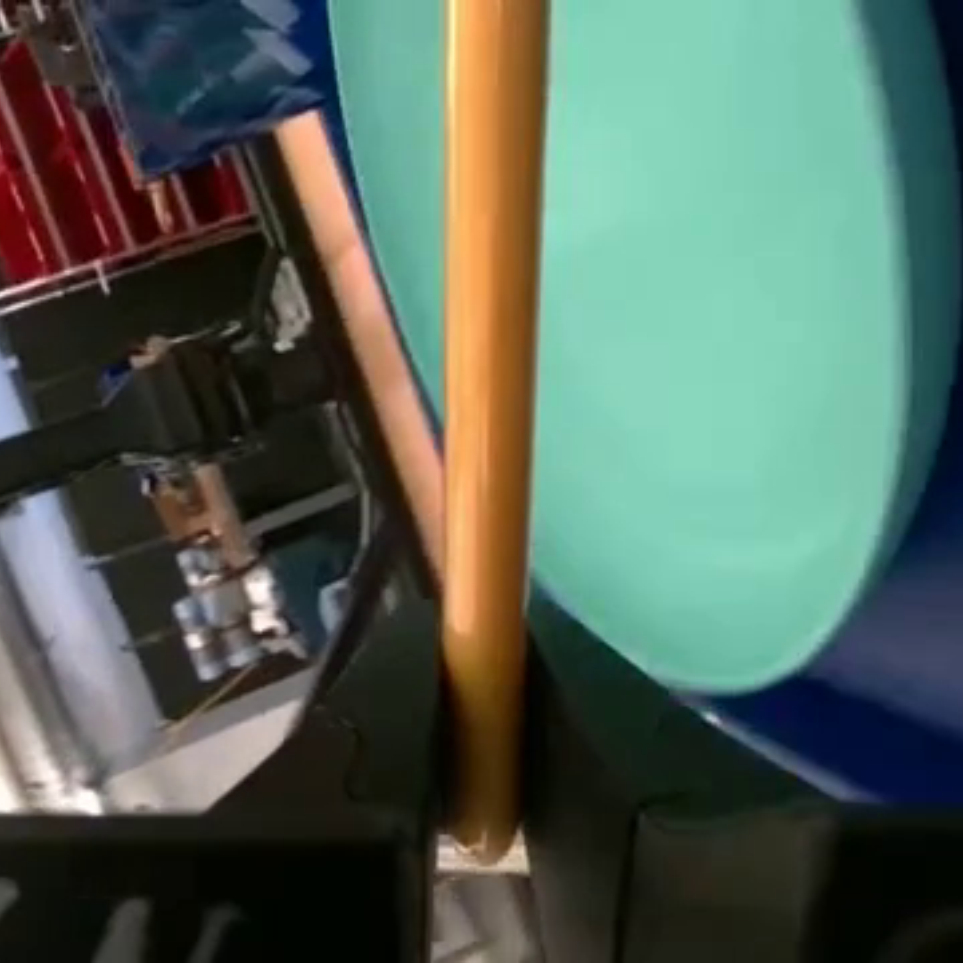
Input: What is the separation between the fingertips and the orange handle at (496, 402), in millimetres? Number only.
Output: 42
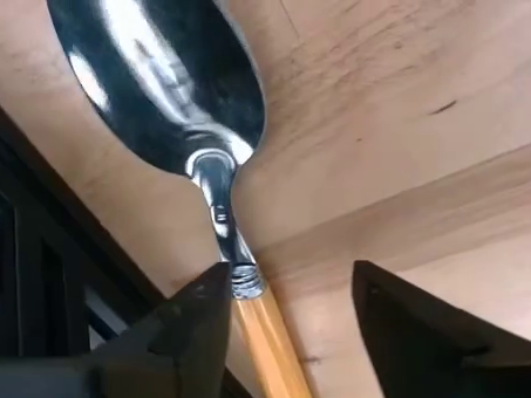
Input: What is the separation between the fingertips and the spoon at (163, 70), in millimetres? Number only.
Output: 65
